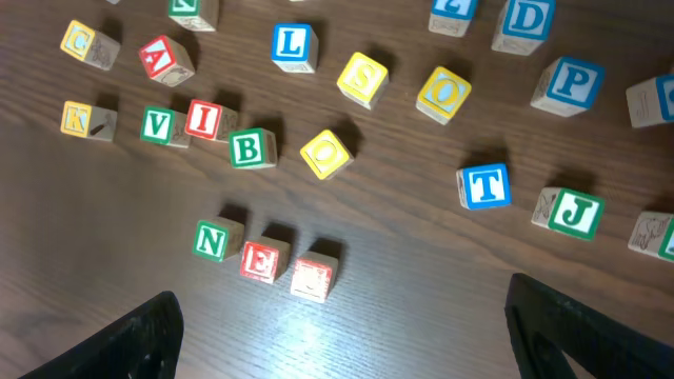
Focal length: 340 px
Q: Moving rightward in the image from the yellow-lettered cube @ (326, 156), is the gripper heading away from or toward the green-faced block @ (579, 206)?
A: toward
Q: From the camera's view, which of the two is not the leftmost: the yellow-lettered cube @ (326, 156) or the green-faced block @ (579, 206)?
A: the green-faced block
